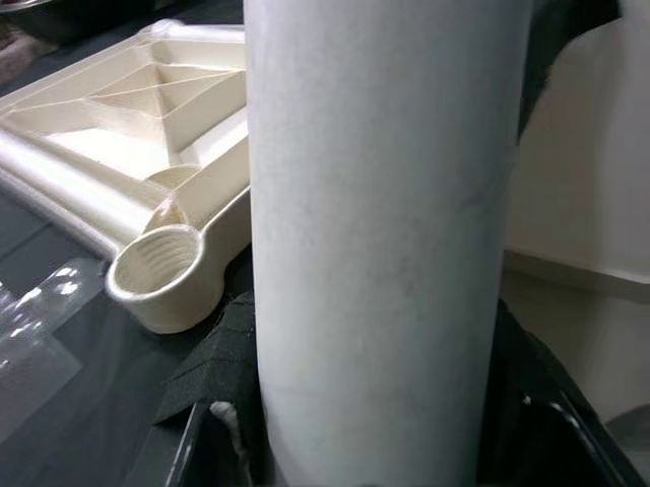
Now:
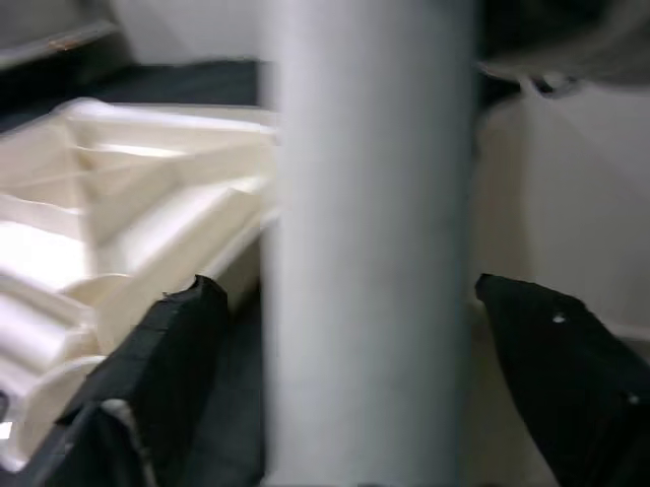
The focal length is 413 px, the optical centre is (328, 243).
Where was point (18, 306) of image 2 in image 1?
[111, 190]
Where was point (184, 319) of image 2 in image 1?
on the gripper
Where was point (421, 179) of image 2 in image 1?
out of view
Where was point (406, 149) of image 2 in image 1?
out of view
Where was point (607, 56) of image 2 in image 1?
out of view
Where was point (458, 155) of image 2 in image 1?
on the gripper
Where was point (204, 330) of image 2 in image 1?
on the gripper
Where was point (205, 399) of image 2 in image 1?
on the gripper
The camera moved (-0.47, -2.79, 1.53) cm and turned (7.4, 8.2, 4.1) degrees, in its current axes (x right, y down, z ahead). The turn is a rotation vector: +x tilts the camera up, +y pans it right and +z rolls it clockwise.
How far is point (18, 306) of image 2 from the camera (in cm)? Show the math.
In image 1: (111, 190)
Lens distortion: small
Without the rotation = (111, 190) rotated by (-7.4, -8.2, -4.1) degrees = (29, 260)
Disparity in y = 260 − 306 = -46 px
Pixels from centre = 260 − 243 = 17 px
Depth = (focal length × move down − pixels from centre × move ahead) ÷ disparity = (413 × (-2.79) − 17 × 1.53) ÷ (-46) = (-1152.27 − 26.01) ÷ (-46) = -1178.28 ÷ (-46) = 25.6 cm
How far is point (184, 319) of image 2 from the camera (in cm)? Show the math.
In image 1: it moves with the camera, so can't triangulate
Depth by eye ≈ 7.9 cm
